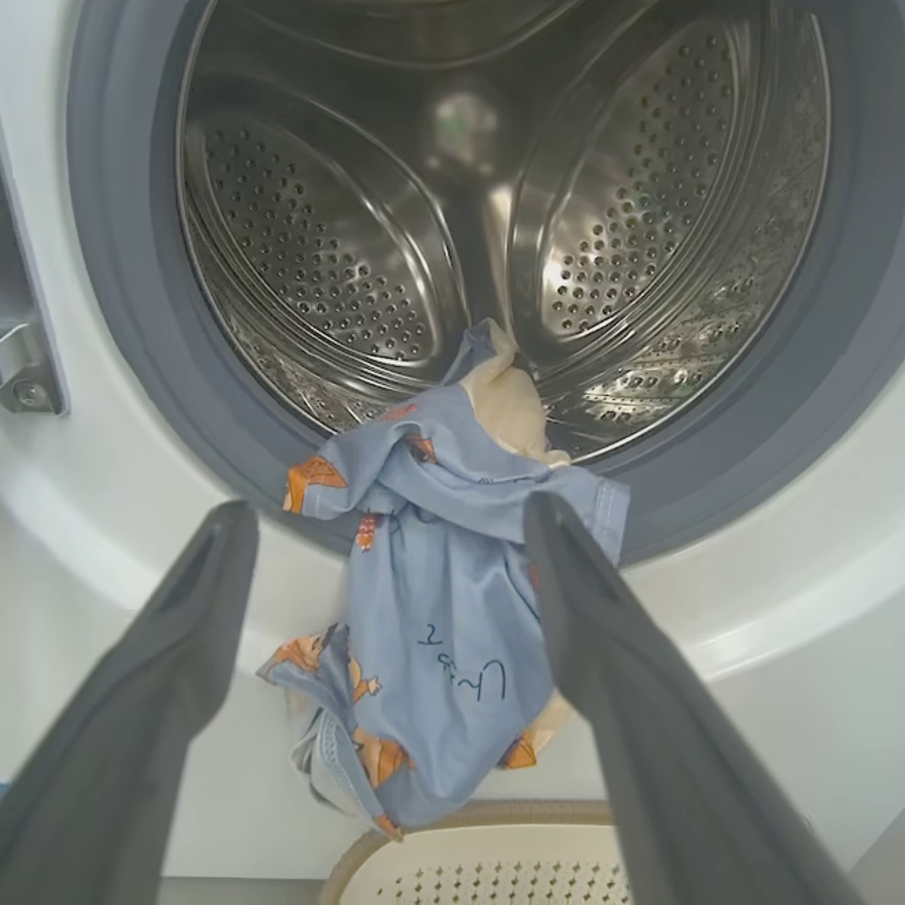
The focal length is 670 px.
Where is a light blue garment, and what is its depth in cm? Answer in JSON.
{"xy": [442, 631], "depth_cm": 29.2}
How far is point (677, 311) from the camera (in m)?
0.605
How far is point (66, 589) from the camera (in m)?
0.316
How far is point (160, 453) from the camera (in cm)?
29.8
